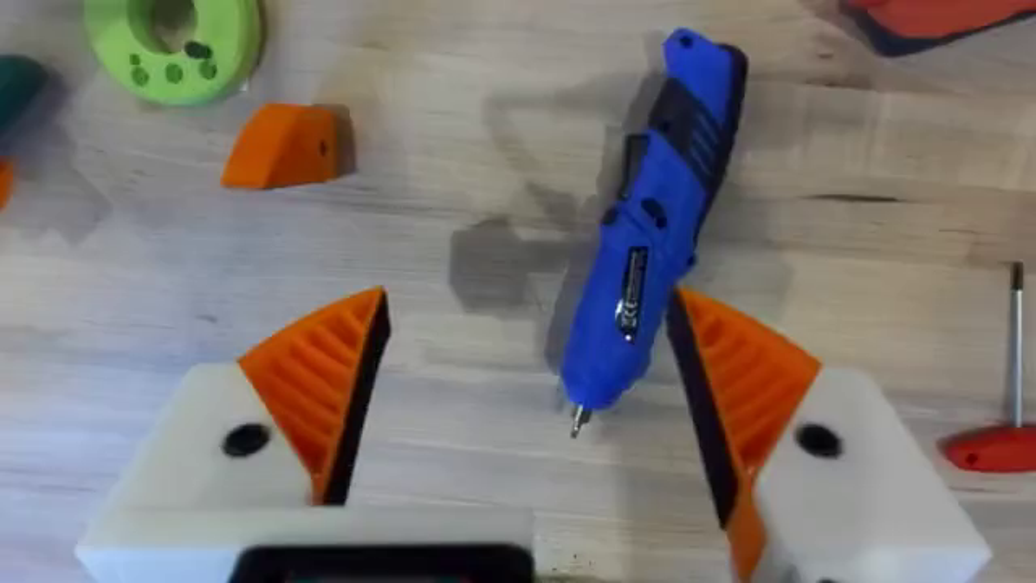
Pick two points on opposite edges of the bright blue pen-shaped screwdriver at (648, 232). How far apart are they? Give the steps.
Real span ~ 19.9 cm
Endpoints: (593, 410), (708, 40)
Span in the image = sqrt((708 - 593)**2 + (410 - 40)**2) = 387 px
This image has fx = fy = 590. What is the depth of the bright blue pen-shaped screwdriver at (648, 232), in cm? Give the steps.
Distance from the camera = focal length * real span / span in the image = 590 * 19.9 / 387 = 30.3 cm
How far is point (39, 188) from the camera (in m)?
0.353
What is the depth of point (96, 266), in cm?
36.2
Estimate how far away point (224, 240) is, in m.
0.355
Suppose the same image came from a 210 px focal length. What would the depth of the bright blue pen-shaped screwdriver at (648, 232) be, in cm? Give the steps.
Distance from the camera = focal length * real span / span in the image = 210 * 19.9 / 387 = 10.8 cm
